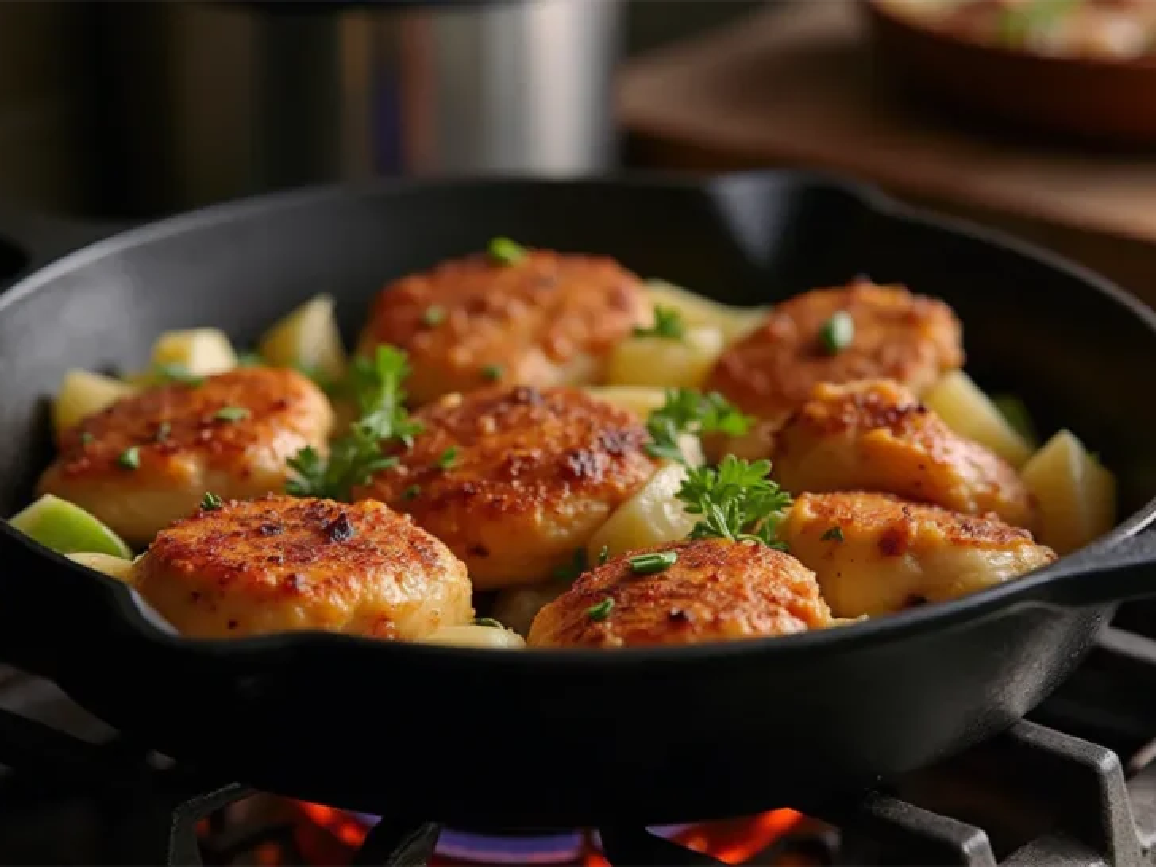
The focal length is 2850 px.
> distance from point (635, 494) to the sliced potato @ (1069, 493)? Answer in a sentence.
A string stretched from point (635, 494) to the sliced potato @ (1069, 493) would measure 0.112 meters.
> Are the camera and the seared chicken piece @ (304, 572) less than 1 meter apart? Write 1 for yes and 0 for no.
1
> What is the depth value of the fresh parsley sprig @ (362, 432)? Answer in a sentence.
From the viewpoint of this photo, the fresh parsley sprig @ (362, 432) is 0.708 meters away.
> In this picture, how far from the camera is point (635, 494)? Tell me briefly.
Along the camera's viewing axis, point (635, 494) is 0.672 meters out.
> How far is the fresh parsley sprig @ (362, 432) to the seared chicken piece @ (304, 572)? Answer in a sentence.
The straight-line distance between the fresh parsley sprig @ (362, 432) and the seared chicken piece @ (304, 572) is 0.103 meters.
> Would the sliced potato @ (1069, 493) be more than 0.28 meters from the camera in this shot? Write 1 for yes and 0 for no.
1
